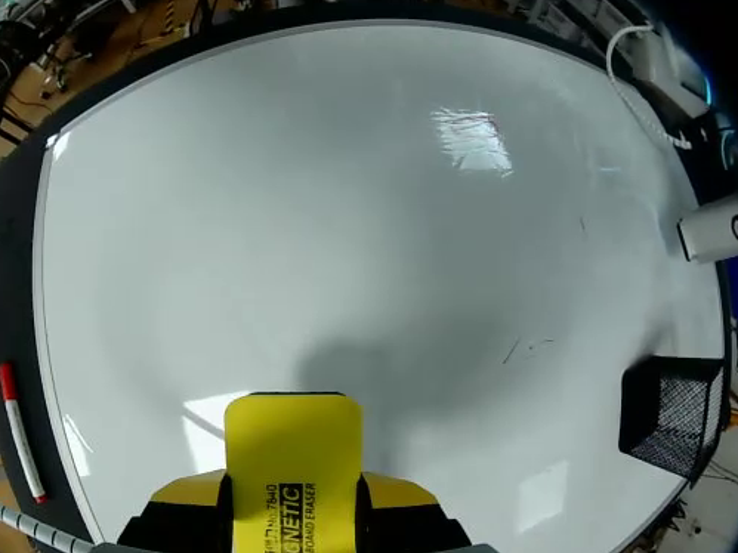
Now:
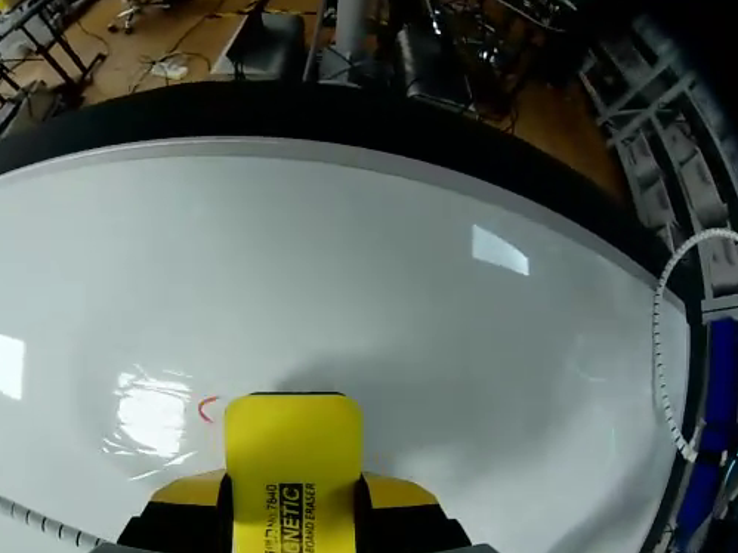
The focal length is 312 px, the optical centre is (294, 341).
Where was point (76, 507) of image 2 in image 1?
[377, 275]
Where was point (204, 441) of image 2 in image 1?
[467, 146]
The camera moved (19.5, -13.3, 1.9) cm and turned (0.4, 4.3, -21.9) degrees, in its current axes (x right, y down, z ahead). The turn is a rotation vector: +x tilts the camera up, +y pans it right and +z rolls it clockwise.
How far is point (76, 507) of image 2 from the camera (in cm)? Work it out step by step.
In image 1: (377, 275)
Lens distortion: too large to triangulate
Depth ≈ 15.3 cm
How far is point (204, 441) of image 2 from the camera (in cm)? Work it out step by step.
In image 1: (467, 146)
Lens distortion: too large to triangulate
Depth ≈ 15.2 cm
